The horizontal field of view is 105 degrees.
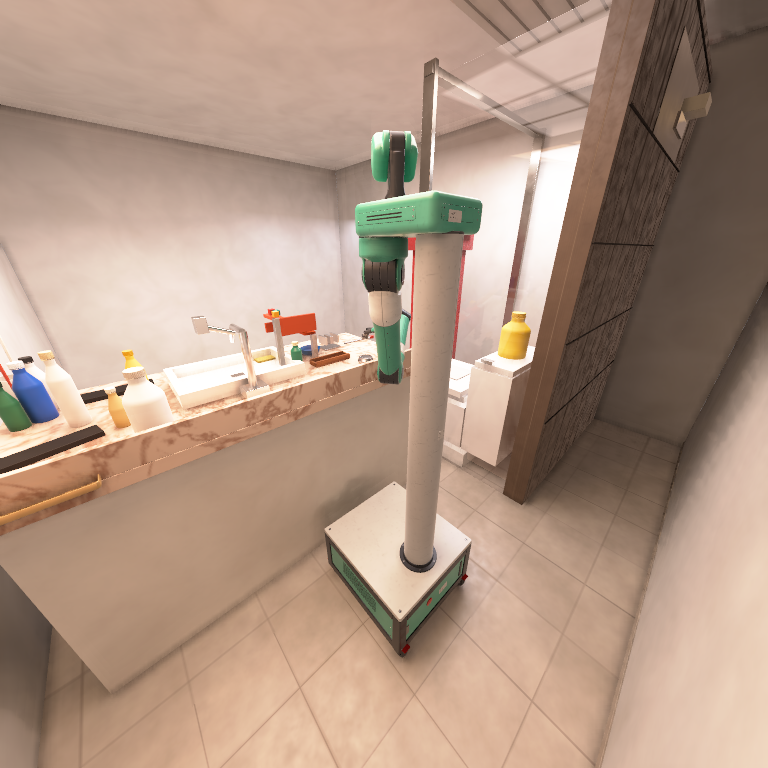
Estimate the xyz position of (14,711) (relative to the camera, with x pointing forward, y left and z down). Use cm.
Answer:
(91.1, 116.0, 102.8)

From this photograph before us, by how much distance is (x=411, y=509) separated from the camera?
1072 mm

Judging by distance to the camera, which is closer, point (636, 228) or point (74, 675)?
point (74, 675)

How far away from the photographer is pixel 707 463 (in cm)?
126.5

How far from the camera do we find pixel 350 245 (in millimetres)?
4693

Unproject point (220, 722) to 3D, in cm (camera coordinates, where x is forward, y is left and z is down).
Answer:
(100.3, 56.5, 116.9)

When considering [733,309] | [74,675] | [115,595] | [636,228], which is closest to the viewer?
[115,595]

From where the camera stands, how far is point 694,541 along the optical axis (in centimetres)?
96.1

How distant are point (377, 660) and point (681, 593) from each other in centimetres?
106.7

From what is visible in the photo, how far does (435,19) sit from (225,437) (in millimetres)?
2351

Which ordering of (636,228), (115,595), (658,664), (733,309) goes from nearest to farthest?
(658,664), (115,595), (636,228), (733,309)

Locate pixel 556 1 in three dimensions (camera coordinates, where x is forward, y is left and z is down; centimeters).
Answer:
(141.0, -83.8, -185.8)

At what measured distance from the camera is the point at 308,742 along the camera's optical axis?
961 mm

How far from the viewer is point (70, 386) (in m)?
1.009

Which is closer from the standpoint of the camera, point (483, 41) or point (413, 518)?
point (413, 518)

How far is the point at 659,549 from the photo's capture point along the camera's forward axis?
1452mm

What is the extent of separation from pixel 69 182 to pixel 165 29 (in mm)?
2148

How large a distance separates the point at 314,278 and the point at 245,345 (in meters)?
3.935

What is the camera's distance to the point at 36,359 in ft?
7.830

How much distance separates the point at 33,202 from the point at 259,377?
3412mm

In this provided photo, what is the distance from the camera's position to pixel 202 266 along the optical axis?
145.28 inches

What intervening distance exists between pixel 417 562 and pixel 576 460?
1.729m

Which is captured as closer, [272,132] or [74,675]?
[74,675]
